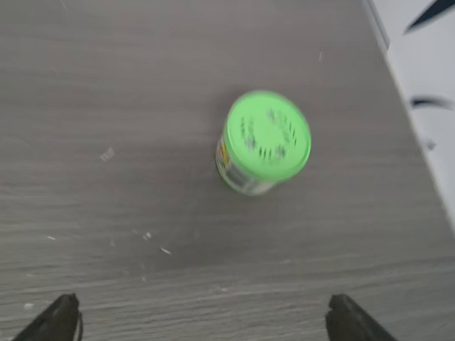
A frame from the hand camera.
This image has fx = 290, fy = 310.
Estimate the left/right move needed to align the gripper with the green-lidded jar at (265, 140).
0.043 metres right
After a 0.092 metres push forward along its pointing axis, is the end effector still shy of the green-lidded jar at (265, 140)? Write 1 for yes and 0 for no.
1
